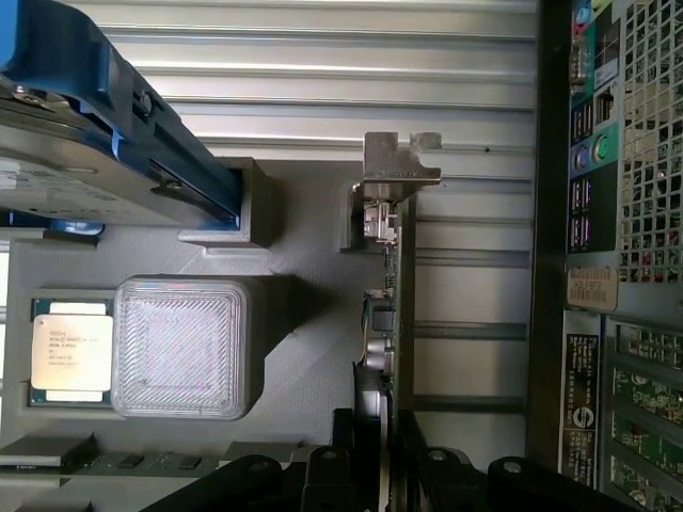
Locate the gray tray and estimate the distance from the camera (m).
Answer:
[299, 244], 0.225 m

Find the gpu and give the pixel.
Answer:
(385, 320)

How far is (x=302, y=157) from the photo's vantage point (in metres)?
0.232

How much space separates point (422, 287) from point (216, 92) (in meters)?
0.158

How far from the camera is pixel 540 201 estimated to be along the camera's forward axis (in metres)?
0.210

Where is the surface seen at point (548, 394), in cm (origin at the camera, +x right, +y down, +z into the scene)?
(10.3, 6.6, 20.7)

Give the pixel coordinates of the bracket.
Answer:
[400, 160]

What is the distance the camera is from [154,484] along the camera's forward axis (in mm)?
192

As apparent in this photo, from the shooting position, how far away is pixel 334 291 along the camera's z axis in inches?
8.79

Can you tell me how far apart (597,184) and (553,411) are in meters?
0.111

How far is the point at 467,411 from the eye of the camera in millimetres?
225

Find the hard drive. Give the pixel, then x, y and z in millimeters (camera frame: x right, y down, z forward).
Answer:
(84, 139), at (-57, -27, 93)

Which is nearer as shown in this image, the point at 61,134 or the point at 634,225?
the point at 61,134

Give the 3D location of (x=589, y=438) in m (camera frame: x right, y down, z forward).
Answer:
(0.122, 0.088, 0.204)

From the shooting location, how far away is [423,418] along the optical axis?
8.87 inches

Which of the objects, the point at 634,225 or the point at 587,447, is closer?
the point at 634,225

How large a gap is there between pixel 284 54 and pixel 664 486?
0.295 metres

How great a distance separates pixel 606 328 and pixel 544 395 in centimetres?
4.5

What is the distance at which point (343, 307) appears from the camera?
0.731 feet

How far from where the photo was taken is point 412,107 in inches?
9.15

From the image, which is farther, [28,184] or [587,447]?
[587,447]
